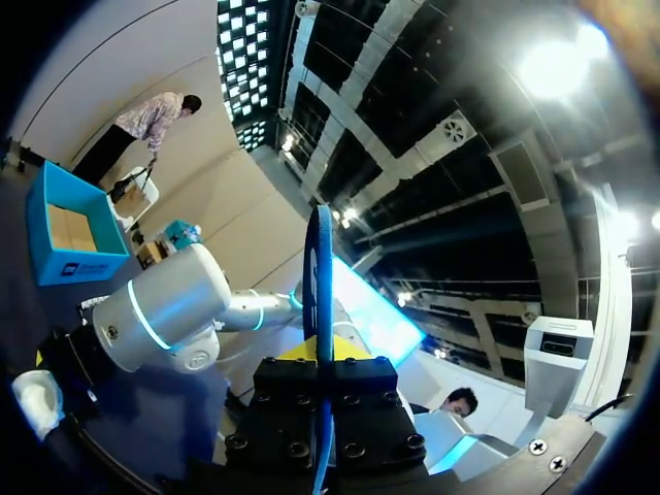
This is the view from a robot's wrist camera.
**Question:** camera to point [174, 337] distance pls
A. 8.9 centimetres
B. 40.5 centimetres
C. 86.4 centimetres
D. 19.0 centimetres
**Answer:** D. 19.0 centimetres

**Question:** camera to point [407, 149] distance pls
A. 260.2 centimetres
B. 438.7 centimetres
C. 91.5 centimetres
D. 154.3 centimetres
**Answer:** B. 438.7 centimetres

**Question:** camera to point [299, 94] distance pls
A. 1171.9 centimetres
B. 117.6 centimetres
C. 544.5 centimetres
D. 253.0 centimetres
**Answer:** C. 544.5 centimetres

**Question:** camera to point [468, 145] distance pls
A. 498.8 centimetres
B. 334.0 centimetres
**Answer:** B. 334.0 centimetres

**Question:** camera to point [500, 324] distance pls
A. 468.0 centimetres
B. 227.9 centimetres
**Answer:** A. 468.0 centimetres

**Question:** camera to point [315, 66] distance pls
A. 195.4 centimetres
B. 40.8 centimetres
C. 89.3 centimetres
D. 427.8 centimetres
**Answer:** D. 427.8 centimetres

